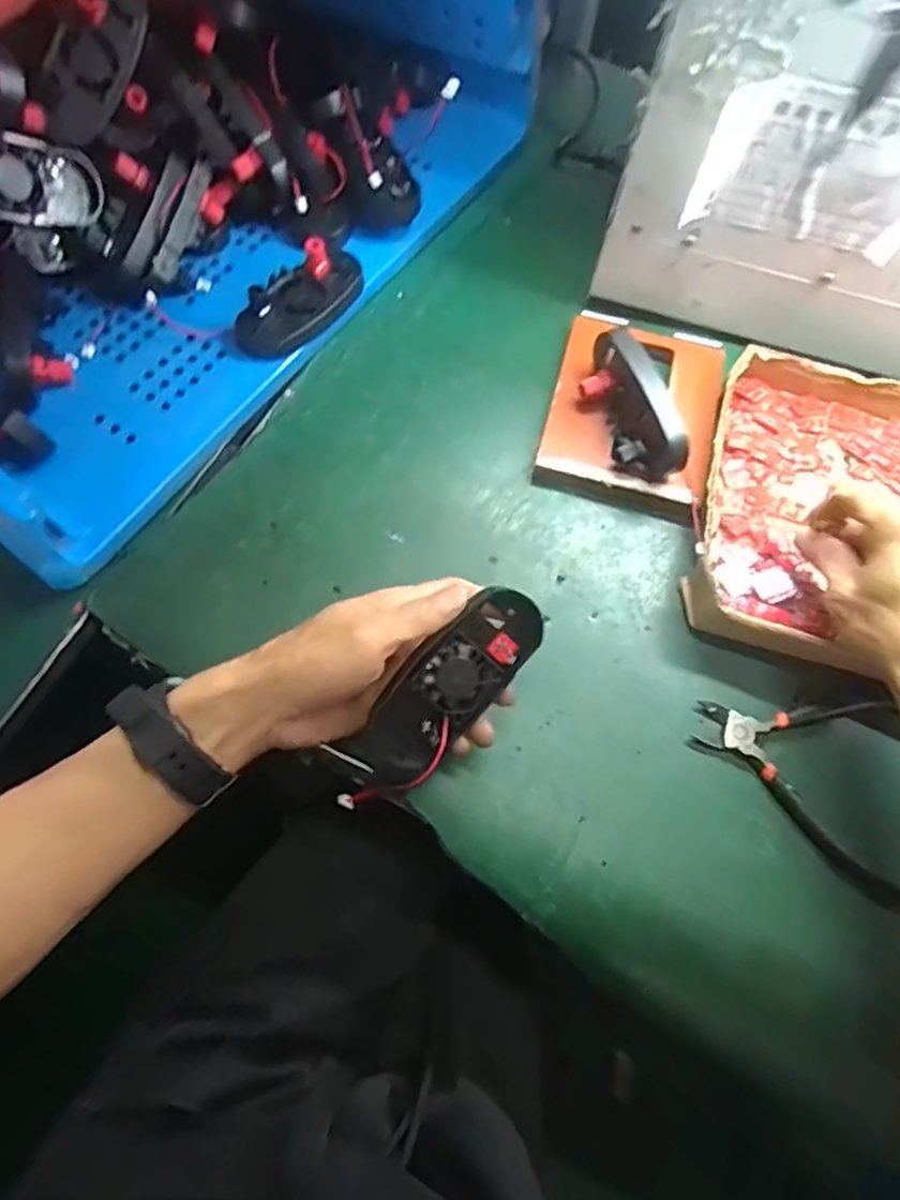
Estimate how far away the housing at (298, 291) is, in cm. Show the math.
Edges: (239, 352), (352, 255)
Real size ~ 11.2 cm
Size in pixels = sqrt((352 - 239)**2 + (352 - 255)**2) = 149 px
Focal length ~ 680 px
Depth = focal length * real size / size in pixels = 680 * 11.2 / 149 = 51.1 cm
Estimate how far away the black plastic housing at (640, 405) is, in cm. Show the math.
Edges: (598, 337), (667, 479)
Real size ~ 11.1 cm
Size in pixels = sqrt((667 - 598)**2 + (479 - 337)**2) = 158 px
Depth = focal length * real size / size in pixels = 680 * 11.1 / 158 = 47.8 cm
